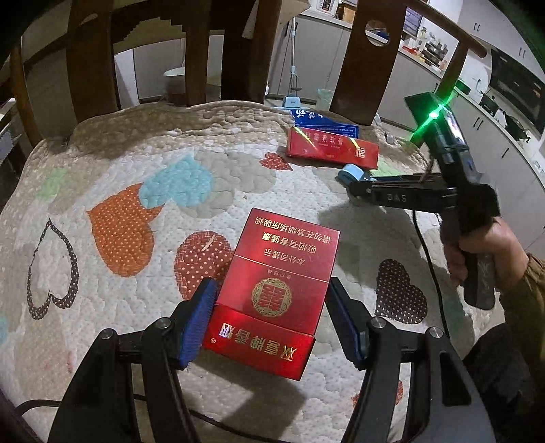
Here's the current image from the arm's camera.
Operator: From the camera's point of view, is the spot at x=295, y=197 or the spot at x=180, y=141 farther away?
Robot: The spot at x=180, y=141.
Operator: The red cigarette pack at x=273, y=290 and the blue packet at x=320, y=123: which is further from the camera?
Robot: The blue packet.
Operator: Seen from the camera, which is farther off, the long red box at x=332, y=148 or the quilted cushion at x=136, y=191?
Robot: The long red box.
